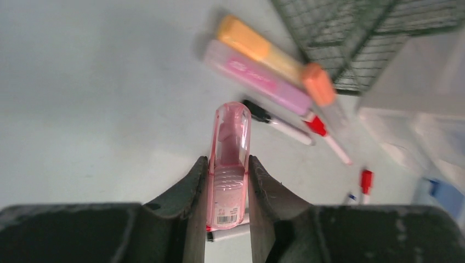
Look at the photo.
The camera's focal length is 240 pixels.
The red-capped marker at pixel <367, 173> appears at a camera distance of 13.1 inches.
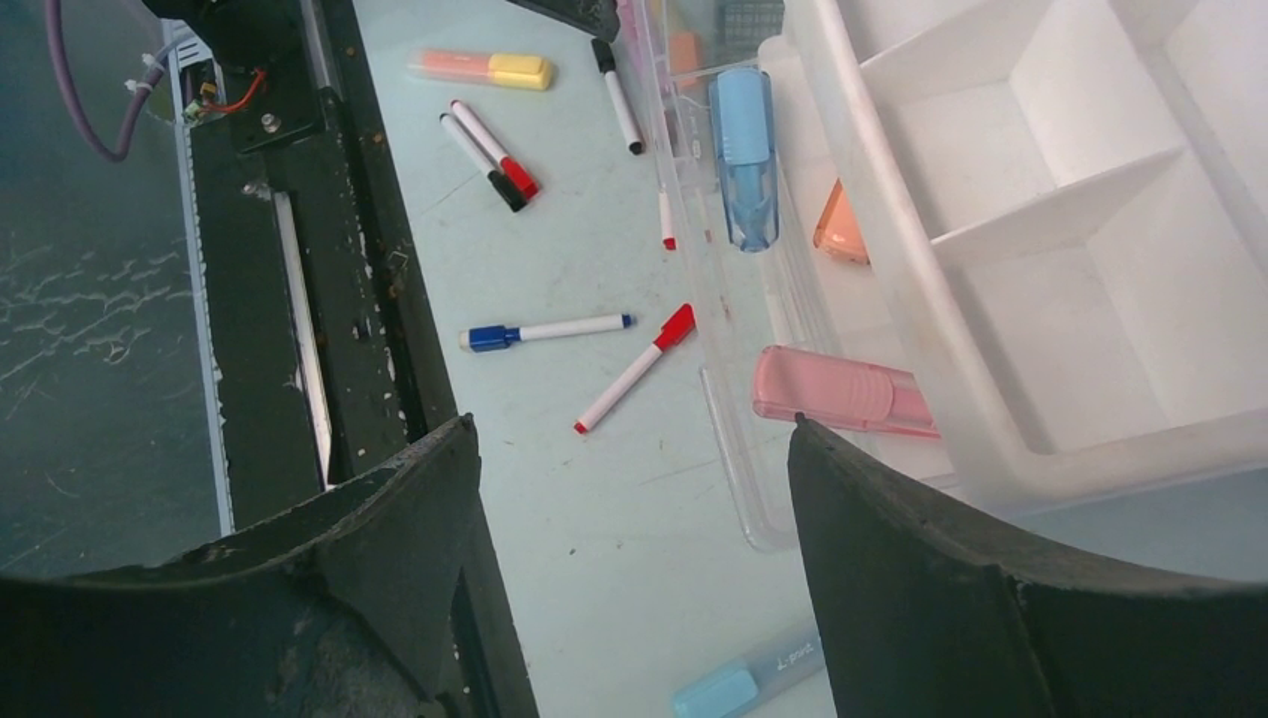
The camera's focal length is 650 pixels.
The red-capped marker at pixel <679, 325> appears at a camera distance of 15.8 inches.
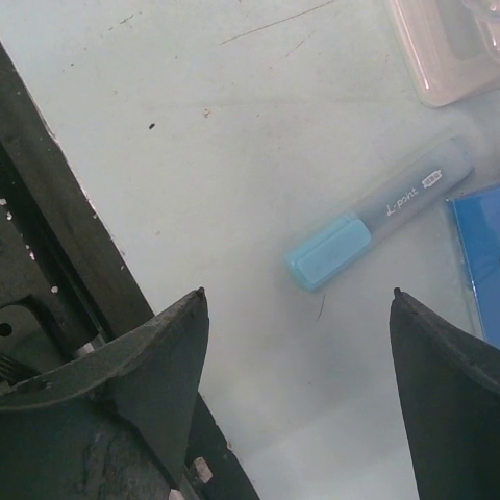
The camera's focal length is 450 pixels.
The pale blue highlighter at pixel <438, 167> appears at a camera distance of 9.6 inches.
